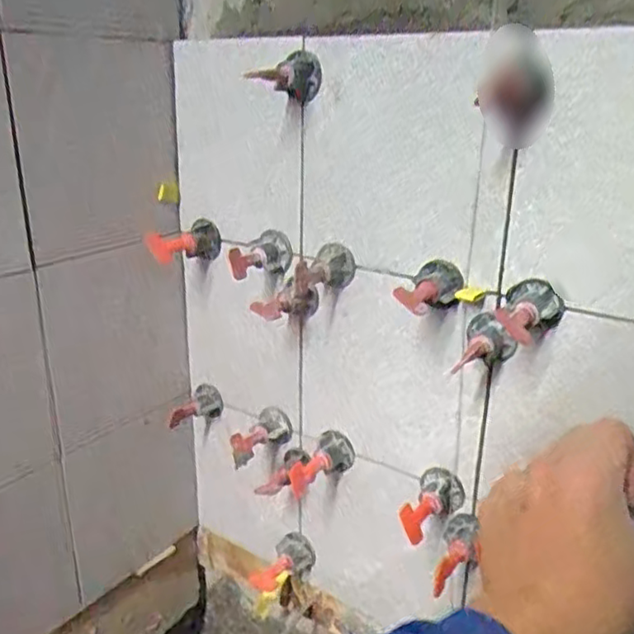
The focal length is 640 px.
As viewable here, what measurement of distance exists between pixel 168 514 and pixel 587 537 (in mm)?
444

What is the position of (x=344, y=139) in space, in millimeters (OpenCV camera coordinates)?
(19, -119, 430)

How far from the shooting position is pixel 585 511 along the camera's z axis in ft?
1.057

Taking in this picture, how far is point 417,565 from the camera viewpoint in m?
0.515

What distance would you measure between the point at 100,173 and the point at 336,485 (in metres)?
0.307

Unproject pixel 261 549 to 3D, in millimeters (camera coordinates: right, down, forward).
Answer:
(-56, 235, 649)

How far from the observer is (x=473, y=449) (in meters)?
0.437

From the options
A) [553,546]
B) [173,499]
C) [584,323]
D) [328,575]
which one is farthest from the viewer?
[173,499]

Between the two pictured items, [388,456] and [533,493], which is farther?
[388,456]

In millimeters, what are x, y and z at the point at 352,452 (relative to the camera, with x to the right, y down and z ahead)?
(27, 106, 503)

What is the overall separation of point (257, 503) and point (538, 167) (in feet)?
1.368

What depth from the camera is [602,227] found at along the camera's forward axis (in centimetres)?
35.9

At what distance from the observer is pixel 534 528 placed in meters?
0.334

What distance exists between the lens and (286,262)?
19.16 inches

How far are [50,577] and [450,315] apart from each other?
379 mm

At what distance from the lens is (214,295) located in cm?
49.3

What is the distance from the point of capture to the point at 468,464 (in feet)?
1.450

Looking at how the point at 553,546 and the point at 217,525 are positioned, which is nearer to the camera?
the point at 553,546

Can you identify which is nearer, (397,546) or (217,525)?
(397,546)

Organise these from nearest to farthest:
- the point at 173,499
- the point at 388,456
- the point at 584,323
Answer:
1. the point at 584,323
2. the point at 388,456
3. the point at 173,499

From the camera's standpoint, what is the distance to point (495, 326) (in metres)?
0.399

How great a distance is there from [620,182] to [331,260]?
189 millimetres

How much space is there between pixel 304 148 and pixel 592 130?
0.189 metres
